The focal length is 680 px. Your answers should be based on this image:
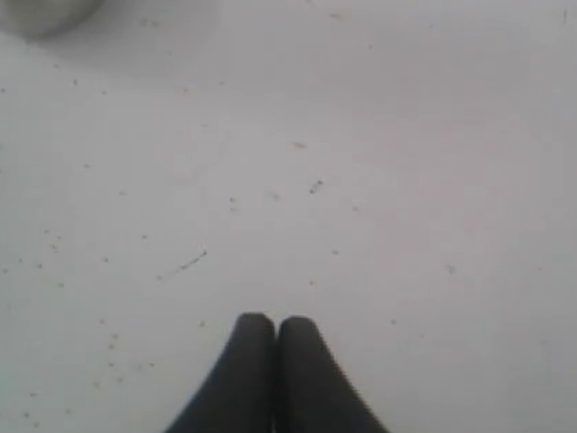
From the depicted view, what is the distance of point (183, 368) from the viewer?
0.254m

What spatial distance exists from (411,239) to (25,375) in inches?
6.14

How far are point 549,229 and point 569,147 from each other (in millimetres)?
42

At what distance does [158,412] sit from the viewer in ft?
0.809

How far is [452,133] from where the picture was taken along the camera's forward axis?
0.991ft

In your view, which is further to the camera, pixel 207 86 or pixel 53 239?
pixel 207 86

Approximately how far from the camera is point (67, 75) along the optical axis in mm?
308

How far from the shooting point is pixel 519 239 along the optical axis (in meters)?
0.281

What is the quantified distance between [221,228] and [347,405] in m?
0.192

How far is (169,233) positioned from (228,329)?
0.154 feet

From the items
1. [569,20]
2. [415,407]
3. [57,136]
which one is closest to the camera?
[415,407]

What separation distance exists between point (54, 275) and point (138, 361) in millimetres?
49

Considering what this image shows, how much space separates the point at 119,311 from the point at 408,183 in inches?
5.07

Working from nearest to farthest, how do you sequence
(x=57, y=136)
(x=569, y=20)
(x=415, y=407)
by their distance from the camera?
(x=415, y=407) < (x=57, y=136) < (x=569, y=20)

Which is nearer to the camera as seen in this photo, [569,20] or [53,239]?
[53,239]

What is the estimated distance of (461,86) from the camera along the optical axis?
12.33 inches

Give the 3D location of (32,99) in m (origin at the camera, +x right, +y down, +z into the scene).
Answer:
(-0.113, -0.052, 0.302)

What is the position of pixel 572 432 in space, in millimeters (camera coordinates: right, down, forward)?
(101, 77, 249)

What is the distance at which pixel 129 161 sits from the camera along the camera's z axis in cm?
29.0

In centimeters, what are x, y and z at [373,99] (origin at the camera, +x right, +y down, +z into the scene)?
(3.9, -5.3, 30.9)

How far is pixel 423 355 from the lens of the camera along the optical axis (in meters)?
0.259

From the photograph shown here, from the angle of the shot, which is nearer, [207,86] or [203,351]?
[203,351]

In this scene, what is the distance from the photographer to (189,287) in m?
0.267
